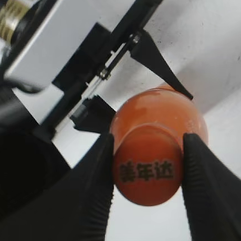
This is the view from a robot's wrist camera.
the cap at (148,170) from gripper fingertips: 0.012 m.
